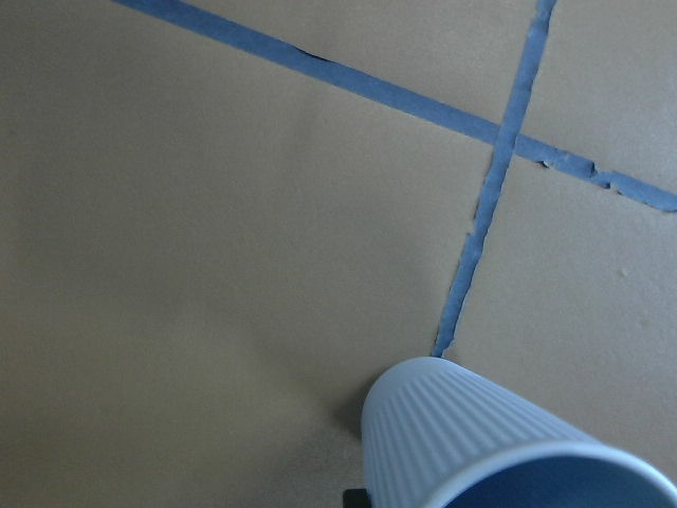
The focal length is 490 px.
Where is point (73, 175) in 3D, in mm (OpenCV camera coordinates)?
(-105, -32, 195)

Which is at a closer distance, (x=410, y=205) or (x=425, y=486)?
(x=425, y=486)

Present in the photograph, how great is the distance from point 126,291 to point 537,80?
0.205 m

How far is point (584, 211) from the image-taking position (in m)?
0.236

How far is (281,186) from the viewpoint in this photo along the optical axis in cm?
21.0

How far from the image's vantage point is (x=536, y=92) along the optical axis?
0.749 feet

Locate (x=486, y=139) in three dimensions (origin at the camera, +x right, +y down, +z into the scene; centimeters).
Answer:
(6.7, -5.4, 22.5)

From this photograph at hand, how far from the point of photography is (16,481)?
0.197 meters

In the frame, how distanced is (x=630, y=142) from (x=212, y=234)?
0.203 metres

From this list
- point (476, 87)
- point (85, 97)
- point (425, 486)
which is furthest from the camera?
point (476, 87)

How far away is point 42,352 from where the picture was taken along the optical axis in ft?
0.645

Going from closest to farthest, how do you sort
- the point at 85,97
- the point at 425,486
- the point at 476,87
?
1. the point at 425,486
2. the point at 85,97
3. the point at 476,87

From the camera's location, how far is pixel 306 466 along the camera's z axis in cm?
21.8

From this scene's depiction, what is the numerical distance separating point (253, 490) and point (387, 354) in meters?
0.083

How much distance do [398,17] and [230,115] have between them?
0.280 ft

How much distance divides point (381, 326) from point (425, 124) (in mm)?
93

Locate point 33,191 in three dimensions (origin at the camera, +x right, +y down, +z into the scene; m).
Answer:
(-0.120, -0.026, 0.193)

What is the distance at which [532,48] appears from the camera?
0.227 m

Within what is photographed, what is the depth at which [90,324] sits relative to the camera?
199 millimetres

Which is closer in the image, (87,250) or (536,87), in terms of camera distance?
(87,250)

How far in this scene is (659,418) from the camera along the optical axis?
0.249m

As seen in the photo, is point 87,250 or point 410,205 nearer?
point 87,250

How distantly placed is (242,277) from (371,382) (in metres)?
0.074
